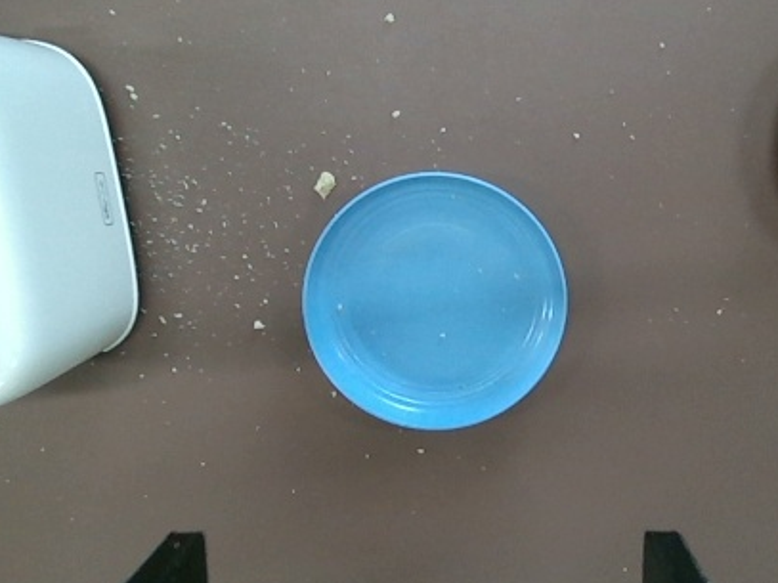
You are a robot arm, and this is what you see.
The fingertips would draw even with the blue plate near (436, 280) after a forward move of 411 millimeters.
The fingertips would draw even with the white toaster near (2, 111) after a forward move of 261 millimeters.
Judging by the wrist camera, the tool tip reaches alignment with the blue plate by moving up.
The white toaster lies to the gripper's left.
To face the white toaster head-on, the arm should shift in its camera frame up.
